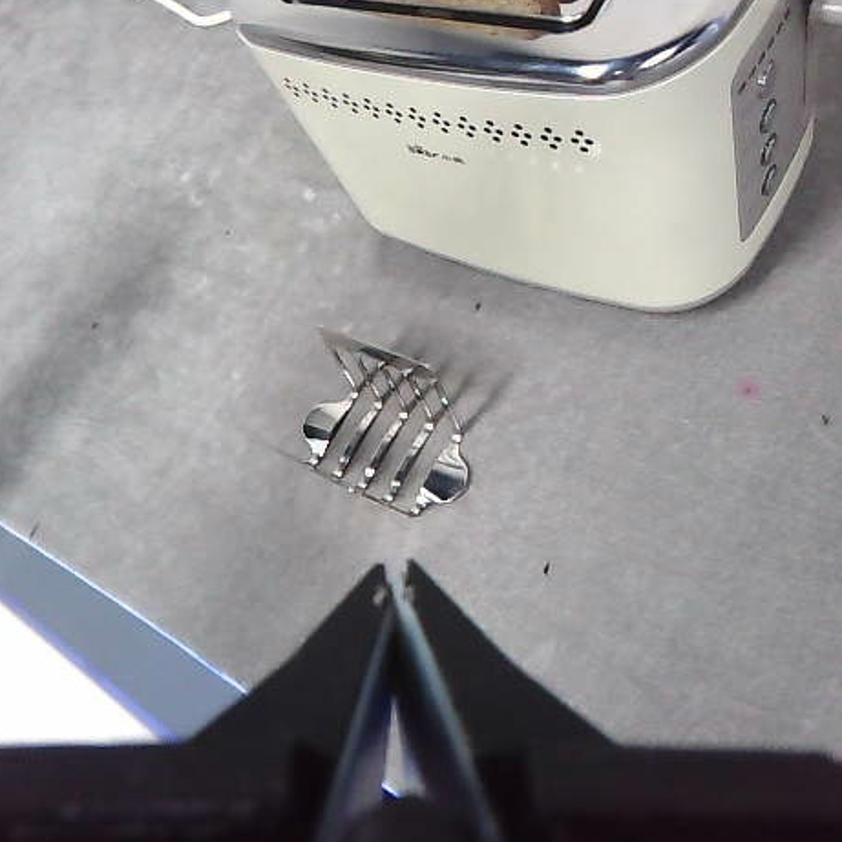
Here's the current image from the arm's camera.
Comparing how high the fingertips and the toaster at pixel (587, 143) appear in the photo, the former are lower.
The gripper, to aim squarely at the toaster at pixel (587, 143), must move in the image up.
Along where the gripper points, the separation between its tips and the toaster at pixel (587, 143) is 238 mm.
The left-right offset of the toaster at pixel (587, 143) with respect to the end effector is 74 mm to the right.
